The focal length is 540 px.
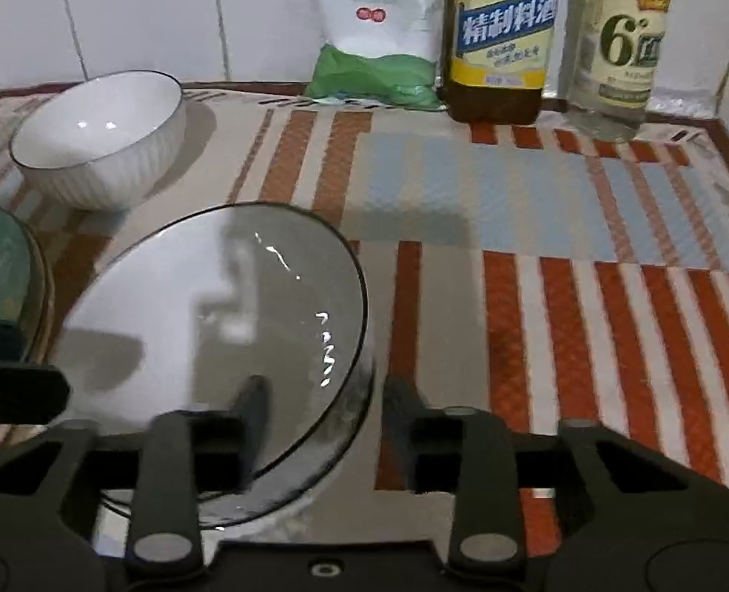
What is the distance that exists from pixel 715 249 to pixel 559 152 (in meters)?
0.135

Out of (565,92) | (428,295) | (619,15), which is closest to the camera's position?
(428,295)

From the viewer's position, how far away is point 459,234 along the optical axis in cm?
31.7

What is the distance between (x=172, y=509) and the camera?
65mm

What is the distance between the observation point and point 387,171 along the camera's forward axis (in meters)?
0.357

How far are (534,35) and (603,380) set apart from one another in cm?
24.2

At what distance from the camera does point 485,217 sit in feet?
1.078

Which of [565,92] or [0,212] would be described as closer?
[0,212]

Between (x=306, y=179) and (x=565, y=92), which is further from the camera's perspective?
(x=565, y=92)

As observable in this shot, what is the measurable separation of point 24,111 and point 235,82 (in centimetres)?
21.4

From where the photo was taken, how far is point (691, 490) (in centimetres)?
6.7

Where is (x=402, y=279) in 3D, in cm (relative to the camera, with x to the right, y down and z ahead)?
(2.0, -0.9, 29.4)

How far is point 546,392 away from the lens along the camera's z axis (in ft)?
0.809

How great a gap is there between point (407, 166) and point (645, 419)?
221 mm

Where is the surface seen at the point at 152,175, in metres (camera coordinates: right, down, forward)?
(-0.129, -0.073, 0.315)

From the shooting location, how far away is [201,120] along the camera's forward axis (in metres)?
0.407

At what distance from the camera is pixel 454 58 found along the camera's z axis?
0.369 meters

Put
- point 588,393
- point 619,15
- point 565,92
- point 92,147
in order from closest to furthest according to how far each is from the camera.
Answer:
point 588,393, point 619,15, point 92,147, point 565,92

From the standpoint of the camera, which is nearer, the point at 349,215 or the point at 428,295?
the point at 428,295

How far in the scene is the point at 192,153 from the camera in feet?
1.232

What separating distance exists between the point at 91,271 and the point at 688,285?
0.357 metres

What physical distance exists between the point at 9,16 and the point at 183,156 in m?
0.278

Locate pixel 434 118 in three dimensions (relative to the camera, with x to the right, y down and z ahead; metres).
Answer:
(0.054, -0.134, 0.402)
